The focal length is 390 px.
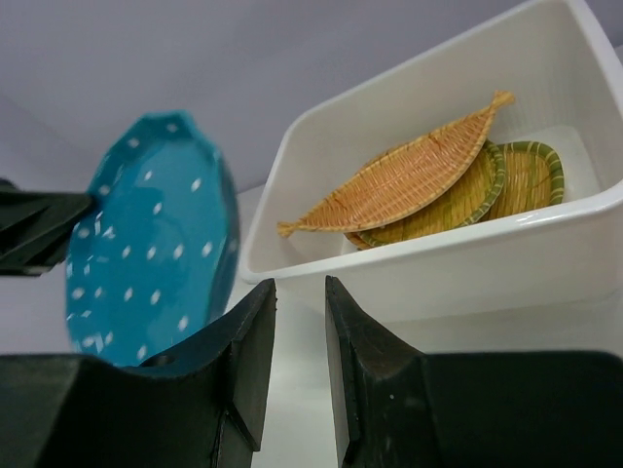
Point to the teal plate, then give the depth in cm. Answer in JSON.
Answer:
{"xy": [146, 244], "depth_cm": 27.3}

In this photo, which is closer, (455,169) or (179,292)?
(179,292)

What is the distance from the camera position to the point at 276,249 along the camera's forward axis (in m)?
0.434

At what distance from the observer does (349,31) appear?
0.561 meters

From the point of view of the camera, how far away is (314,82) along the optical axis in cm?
64.0

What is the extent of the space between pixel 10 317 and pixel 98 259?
60.2 cm

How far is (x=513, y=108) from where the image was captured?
0.454m

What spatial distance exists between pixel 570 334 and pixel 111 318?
37.6 centimetres

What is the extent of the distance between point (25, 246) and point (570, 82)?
0.523 meters

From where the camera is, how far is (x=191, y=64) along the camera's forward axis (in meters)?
0.661

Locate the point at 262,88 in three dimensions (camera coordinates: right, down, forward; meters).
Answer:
(-0.089, -0.259, 0.670)

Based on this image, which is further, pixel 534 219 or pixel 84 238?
pixel 84 238

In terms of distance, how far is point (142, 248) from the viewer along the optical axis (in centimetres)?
27.4

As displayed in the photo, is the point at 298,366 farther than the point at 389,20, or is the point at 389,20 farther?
the point at 389,20

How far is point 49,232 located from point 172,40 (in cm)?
45.6

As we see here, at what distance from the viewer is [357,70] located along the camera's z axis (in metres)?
0.607

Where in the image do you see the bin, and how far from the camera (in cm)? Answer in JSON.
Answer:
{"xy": [438, 263], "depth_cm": 30.7}

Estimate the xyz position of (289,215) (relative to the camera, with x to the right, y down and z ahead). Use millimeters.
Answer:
(-29, -26, 473)

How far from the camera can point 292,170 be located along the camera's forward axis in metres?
0.504
